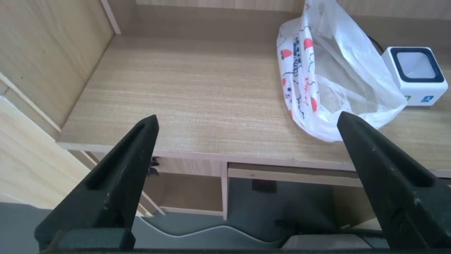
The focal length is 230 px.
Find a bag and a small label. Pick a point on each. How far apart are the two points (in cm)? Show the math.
Bag: pixel (337, 78), depth ≈ 51.1 cm
Small label: pixel (428, 98), depth ≈ 46.5 cm
Difference across the image ≈ 17.3 cm
Depth difference = 51.1 - 46.5 = 4.6 cm
Straight-line distance = √(difference across the image² + depth difference²) = √(17.3² + 4.6²) = 17.9 cm
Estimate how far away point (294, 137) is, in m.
0.44
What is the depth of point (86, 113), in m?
0.46
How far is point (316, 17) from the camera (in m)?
0.54
